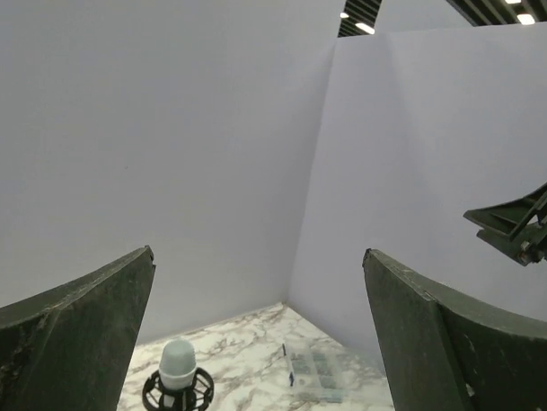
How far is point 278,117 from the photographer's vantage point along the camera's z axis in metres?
1.06

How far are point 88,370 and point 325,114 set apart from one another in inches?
45.89

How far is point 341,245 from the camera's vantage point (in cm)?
115.7

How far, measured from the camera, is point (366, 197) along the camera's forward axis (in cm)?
108.0

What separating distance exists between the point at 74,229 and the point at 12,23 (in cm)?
40.2

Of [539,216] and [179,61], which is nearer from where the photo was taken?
[539,216]

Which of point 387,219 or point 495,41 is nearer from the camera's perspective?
point 495,41

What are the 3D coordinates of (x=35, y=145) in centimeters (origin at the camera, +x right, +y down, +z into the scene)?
(-46.5, -11.7, 68.0)

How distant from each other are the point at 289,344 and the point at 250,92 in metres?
0.75

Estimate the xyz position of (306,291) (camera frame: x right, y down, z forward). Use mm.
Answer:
(121, 314, 1277)

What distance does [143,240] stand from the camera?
88.6 cm

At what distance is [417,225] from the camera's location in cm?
96.3

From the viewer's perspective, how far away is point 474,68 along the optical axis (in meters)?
0.84

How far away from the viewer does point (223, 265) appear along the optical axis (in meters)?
1.09

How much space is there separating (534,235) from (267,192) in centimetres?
74.0

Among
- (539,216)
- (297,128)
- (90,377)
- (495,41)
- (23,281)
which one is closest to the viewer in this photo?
(90,377)

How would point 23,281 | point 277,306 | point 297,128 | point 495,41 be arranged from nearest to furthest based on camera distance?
point 23,281
point 495,41
point 297,128
point 277,306

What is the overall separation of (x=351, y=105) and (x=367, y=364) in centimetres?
79.2

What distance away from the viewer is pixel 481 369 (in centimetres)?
6.6

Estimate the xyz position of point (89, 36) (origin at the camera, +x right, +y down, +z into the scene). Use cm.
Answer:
(-36.1, -33.1, 68.8)

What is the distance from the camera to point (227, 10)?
0.86 metres

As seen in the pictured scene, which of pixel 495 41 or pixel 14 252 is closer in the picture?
pixel 14 252

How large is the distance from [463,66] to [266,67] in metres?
0.50
